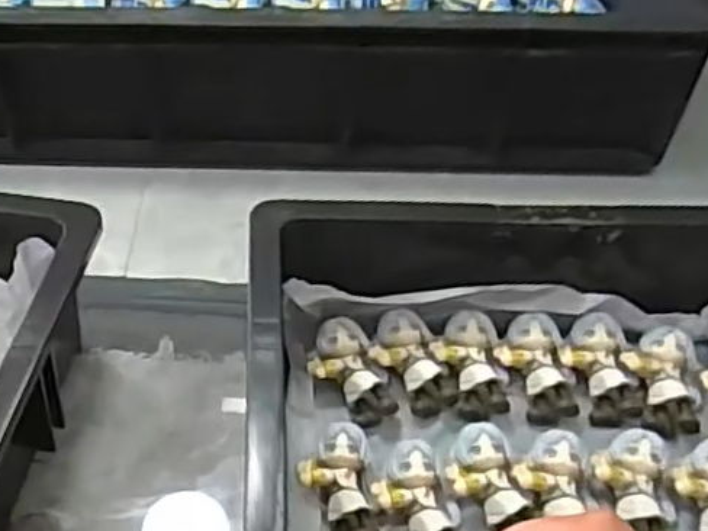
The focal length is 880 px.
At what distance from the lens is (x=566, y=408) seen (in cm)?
48.5

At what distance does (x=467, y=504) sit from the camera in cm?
44.8

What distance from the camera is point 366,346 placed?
0.49 metres

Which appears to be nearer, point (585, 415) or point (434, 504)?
point (434, 504)

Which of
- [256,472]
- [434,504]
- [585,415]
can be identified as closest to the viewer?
[256,472]

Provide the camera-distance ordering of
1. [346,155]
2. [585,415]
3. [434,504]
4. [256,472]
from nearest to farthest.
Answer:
1. [256,472]
2. [434,504]
3. [585,415]
4. [346,155]

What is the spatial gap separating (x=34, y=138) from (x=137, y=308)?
0.16 m

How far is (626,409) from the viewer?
490mm

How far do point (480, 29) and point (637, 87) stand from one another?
4.74 inches

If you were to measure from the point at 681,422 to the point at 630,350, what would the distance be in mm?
46

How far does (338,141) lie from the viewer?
24.26 inches

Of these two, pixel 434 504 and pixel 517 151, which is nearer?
pixel 434 504

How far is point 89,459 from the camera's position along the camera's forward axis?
0.45m

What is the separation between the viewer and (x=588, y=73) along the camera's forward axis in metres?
0.59

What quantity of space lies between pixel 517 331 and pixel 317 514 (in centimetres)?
15.7

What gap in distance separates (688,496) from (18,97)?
18.12 inches

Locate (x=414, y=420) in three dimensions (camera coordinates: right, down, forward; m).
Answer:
(0.030, 0.082, 0.478)

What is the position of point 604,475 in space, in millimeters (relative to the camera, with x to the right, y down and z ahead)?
(118, 102, 450)

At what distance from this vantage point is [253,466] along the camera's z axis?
35.2 cm

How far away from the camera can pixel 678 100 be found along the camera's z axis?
24.40 inches

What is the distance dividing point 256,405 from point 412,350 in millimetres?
138

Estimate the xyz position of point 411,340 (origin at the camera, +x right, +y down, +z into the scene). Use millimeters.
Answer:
(29, 41, 492)
